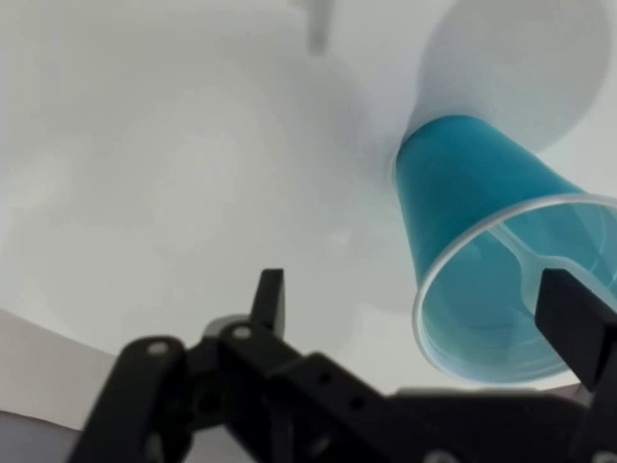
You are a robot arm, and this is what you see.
How far does the spot at pixel (515, 265) lie from the point of view of this shot? Roughly is fine.
Around 23 centimeters
Of the spot at pixel (268, 177) and the spot at pixel (462, 195), which one is farther from the camera?
The spot at pixel (268, 177)
For the spot at pixel (427, 38) and the spot at pixel (124, 386), whose distance to the camera is larger?
The spot at pixel (427, 38)
What's the distance to the spot at pixel (510, 337) from the camera position? Roughly is fine.
Around 21 centimeters
Under 10 centimeters from the camera, the spot at pixel (228, 74)?
No
I need the actual distance from the spot at pixel (510, 337) to the spot at pixel (228, 74), not the on-screen one. Roughly is fine.
Around 19 centimeters
